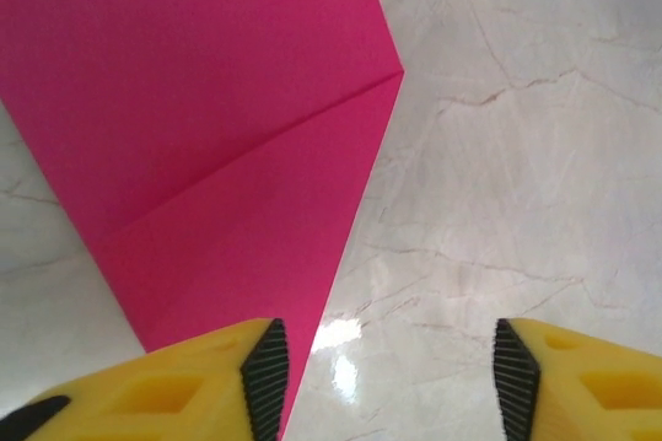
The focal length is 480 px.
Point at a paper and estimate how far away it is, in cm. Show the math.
Position in the image: (210, 86)
Edges: (36, 159), (373, 159)
Span in the image = 373 - 36 = 337 px
Physical span ≈ 8.3 cm
Depth = focal length × physical span / span in the image = 480 × 8.3 / 337 = 11.8 cm
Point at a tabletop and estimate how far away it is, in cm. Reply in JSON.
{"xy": [590, 111], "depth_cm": 19.6}
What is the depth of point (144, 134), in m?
0.11
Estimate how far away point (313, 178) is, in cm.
13.6
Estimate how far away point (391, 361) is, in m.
0.15
